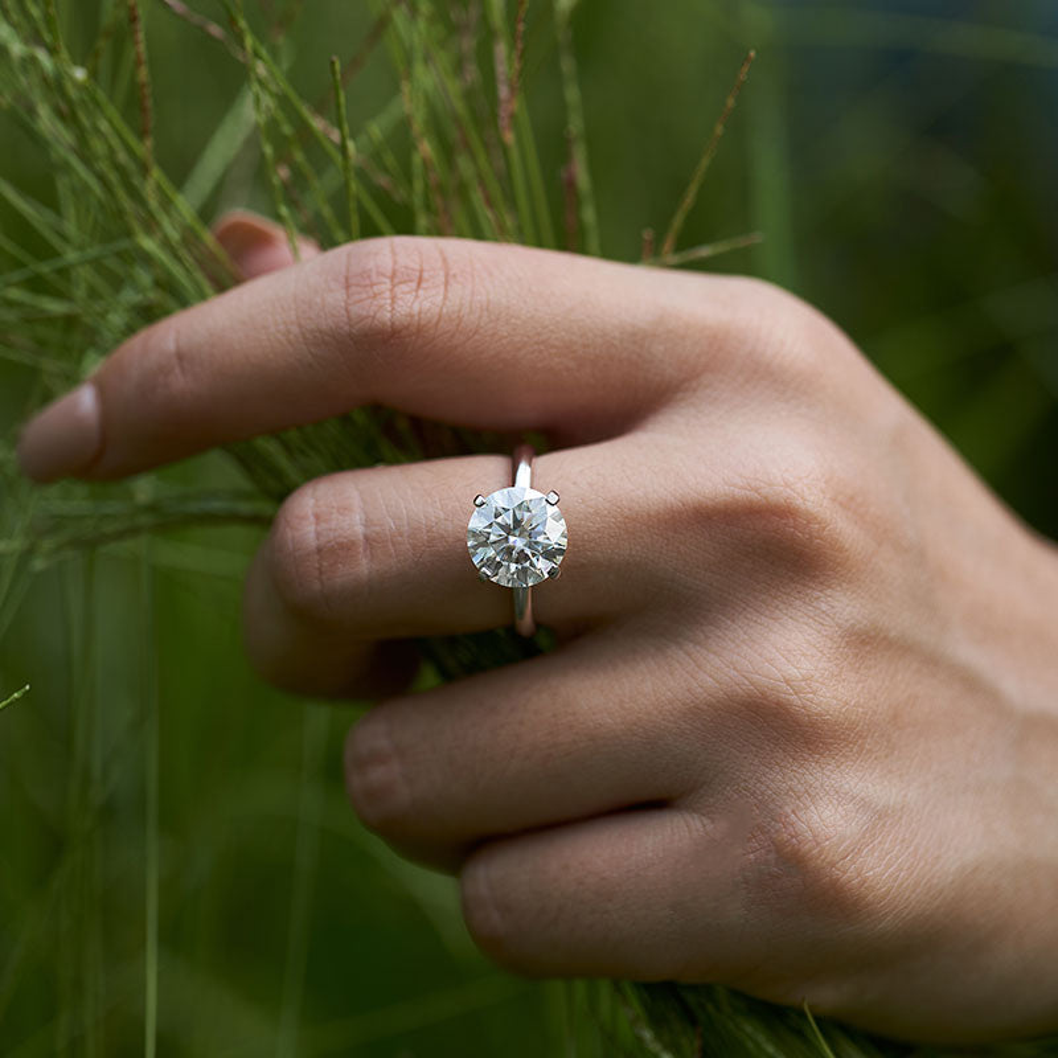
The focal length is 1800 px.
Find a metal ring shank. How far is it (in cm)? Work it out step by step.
Location: (524, 591)
Endpoints: (523, 445), (524, 635)
Size in the image = √((524 − 523)² + (635 − 445)²) = 190 px
Real size ≈ 1.8 cm
Distance = focal length × real size ÷ size in the image = 1800 × 1.8 ÷ 190 = 17.1 cm
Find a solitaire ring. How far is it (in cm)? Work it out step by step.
Location: (517, 537)
Endpoints: (517, 447), (520, 634)
Size in the image = √((520 − 517)² + (634 − 447)²) = 187 px
Real size ≈ 1.7 cm
Distance = focal length × real size ÷ size in the image = 1800 × 1.7 ÷ 187 = 16.4 cm
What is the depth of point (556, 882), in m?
0.174
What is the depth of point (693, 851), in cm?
17.0
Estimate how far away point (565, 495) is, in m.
0.167
